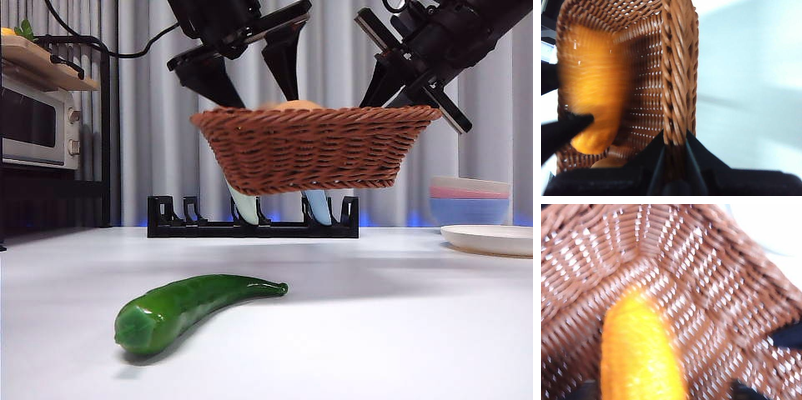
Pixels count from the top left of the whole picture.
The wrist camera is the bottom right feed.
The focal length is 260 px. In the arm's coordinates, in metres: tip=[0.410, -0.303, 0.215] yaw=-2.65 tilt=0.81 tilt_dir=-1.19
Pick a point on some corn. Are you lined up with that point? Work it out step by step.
Corn: pixel (646, 392)
Going straight down, the gripper lands at: (663, 388)
Error right in the picture ≈ -0.009 m
Error up in the picture ≈ -0.003 m
Picture right, in the arm's axes = (cos(yaw), sin(yaw)) = (cos(-2.65), sin(-2.65)) = (-0.882, -0.472)
Picture up, in the arm's axes = (-sin(yaw), cos(yaw)) = (0.472, -0.882)
Move = error right × picture right + error up × picture up = -0.009 × (-0.882, -0.472) + (-0.003) × (0.472, -0.882) = (0.007, 0.007) m
New position = tip + move = (0.410, -0.303) + (0.007, 0.007) = (0.417, -0.296) m
Length of the move = √(0.007² + 0.007²) = 0.010 m
Lined up (within 0.02 m)? 0.010 < 0.02, so yes
